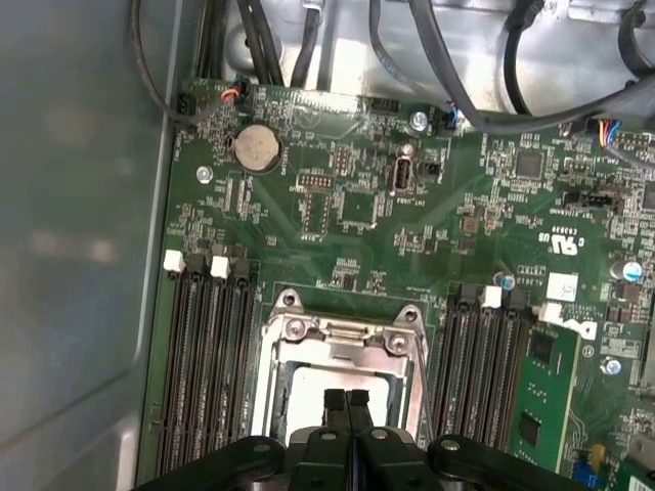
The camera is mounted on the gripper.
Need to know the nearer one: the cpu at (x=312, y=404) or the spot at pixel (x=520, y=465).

spot at pixel (x=520, y=465)

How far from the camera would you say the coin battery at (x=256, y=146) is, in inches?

7.1

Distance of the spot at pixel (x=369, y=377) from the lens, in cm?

17.8

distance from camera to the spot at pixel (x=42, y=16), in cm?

10.7

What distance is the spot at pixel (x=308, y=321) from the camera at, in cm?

18.2

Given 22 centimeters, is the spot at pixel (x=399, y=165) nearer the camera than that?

Yes

